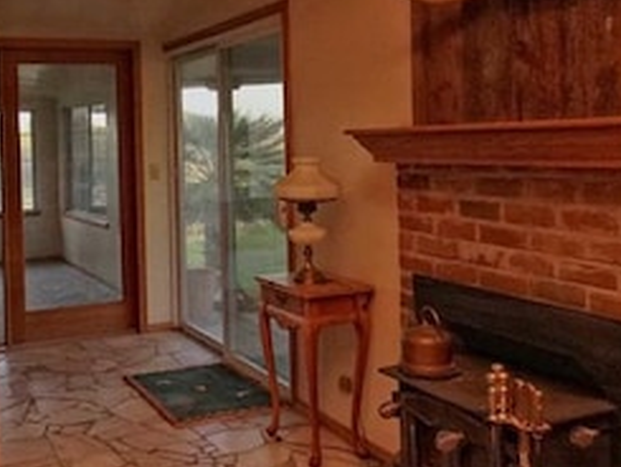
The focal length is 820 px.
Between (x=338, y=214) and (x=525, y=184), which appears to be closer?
(x=525, y=184)

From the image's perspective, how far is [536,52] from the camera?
251cm

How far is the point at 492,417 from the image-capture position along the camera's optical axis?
2.16 meters

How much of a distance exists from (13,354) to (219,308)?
1.34 metres

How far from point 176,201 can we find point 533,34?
3.78 metres

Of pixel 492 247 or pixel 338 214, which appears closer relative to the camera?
pixel 492 247

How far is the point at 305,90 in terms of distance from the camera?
3.98m

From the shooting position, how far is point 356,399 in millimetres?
3620

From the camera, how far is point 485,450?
2458mm

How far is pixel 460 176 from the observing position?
2.90m

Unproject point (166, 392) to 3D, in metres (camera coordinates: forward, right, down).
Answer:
(4.64, -0.79, 0.84)

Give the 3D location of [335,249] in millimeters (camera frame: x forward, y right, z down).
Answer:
(3851, 117, 63)

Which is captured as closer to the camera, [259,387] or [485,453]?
[485,453]

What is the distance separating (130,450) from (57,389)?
1046 mm

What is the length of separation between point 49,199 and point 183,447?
2.63m

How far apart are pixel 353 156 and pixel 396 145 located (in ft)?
2.18

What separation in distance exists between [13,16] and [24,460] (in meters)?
2.91

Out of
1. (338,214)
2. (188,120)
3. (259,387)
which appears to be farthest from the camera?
(188,120)

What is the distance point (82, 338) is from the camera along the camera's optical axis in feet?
19.0

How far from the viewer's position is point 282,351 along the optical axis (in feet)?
15.6

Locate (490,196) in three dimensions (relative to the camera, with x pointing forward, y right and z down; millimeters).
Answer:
(2767, 606, -132)

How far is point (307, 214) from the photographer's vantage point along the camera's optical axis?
146 inches

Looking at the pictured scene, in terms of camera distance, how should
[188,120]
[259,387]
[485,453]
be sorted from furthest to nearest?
[188,120] > [259,387] > [485,453]
